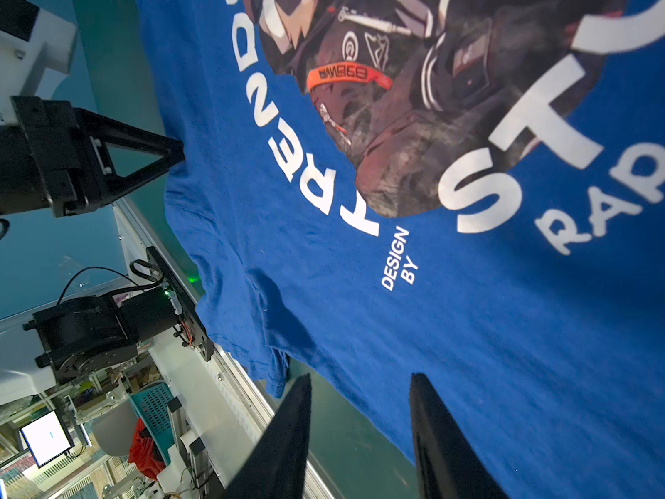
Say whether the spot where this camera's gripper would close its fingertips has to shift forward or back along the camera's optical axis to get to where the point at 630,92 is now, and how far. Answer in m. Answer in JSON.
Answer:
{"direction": "back", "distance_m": 0.028}

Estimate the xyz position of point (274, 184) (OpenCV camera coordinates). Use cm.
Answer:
(-3.9, -4.3, 19.5)

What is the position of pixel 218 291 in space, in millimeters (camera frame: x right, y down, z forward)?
(-127, 44, 331)

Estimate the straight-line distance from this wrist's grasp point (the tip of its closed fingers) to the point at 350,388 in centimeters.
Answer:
12.6

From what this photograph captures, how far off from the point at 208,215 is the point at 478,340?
259mm

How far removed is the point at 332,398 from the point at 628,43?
25.1cm

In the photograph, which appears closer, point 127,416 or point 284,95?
point 284,95

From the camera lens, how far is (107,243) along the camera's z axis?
672mm

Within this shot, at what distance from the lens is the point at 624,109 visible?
70 millimetres

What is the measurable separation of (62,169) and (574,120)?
27.9 cm

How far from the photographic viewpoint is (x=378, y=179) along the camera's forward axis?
134 millimetres

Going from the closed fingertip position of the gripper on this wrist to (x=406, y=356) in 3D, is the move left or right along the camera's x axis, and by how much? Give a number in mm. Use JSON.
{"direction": "right", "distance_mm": 36}

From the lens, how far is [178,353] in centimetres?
61.0

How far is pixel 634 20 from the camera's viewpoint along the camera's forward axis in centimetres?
6.3

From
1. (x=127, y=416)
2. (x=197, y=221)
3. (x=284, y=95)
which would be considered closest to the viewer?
(x=284, y=95)

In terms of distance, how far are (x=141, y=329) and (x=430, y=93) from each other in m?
0.47

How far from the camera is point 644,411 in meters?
0.09

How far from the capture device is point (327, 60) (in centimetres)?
13.3

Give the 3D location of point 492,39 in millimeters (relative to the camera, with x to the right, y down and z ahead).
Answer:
(53, -65, 85)

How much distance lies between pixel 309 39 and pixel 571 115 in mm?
118

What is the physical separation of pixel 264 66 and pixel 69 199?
0.517 feet

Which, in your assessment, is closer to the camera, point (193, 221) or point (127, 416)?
point (193, 221)

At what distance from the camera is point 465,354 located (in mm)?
133

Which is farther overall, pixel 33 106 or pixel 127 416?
pixel 127 416

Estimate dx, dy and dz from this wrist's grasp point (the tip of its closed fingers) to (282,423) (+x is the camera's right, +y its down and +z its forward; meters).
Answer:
(-0.020, -0.004, -0.022)

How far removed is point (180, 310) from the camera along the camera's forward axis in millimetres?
449

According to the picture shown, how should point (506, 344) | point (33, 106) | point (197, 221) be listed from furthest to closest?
point (197, 221)
point (33, 106)
point (506, 344)
